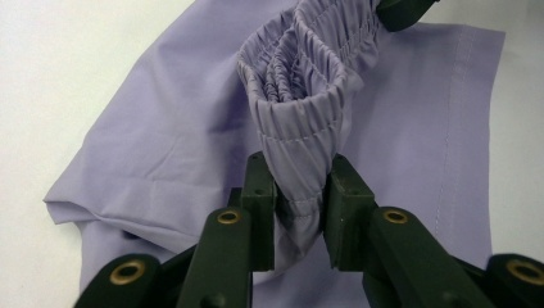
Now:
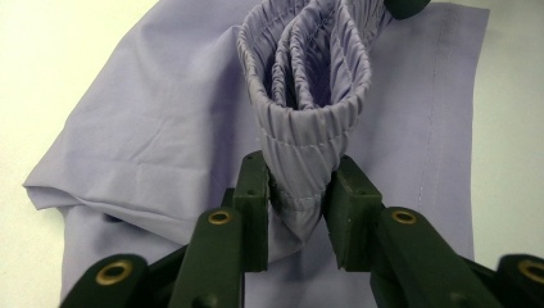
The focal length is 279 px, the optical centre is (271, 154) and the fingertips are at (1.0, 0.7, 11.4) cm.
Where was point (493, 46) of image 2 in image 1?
[510, 68]
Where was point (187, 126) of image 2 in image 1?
[200, 143]
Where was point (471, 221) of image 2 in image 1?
[491, 246]
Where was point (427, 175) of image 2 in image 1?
[444, 197]
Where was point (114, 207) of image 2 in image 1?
[128, 222]
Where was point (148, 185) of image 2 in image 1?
[161, 201]
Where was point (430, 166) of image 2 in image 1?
[446, 188]
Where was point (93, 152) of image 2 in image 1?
[109, 168]
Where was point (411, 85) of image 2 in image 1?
[425, 106]
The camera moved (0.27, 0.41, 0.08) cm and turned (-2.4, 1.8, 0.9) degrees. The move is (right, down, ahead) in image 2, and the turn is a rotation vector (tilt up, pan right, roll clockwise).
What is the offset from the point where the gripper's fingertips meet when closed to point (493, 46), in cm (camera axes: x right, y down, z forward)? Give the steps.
In image 1: (510, 68)
Lens distortion: small
Without the rotation = (510, 68) rotated by (2.4, -1.8, -0.9) degrees = (497, 54)
Disparity in y = 54 - 46 = 8 px, too small to triangulate
Estimated depth ≈ 16.8 cm
Right of the camera ≈ 13.5 cm
Down from the camera ≈ -6.6 cm
From the fingertips = (right, down, depth) - fingertips = (13.5, -6.6, 16.8) - (1.0, 0.7, 11.4) = (12.5, -7.3, 5.4) cm
Between the fingers? no
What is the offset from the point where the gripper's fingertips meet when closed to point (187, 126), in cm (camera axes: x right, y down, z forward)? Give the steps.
In image 1: (200, 143)
Lens distortion: small
Without the rotation = (200, 143) rotated by (2.4, -1.8, -0.9) degrees = (190, 132)
Disparity in y = 132 - 126 = 6 px, too small to triangulate
Estimated depth ≈ 14.3 cm
Right of the camera = (x - centre x) × depth / focal length = (187 - 271) × 14.3 / 279 = -4.3 cm
Down from the camera = (y - centre y) × depth / focal length = (126 - 154) × 14.3 / 279 = -1.4 cm
From the fingertips = (right, down, depth) - fingertips = (-4.3, -1.4, 14.3) - (1.0, 0.7, 11.4) = (-5.3, -2.1, 2.9) cm
Between the fingers? no
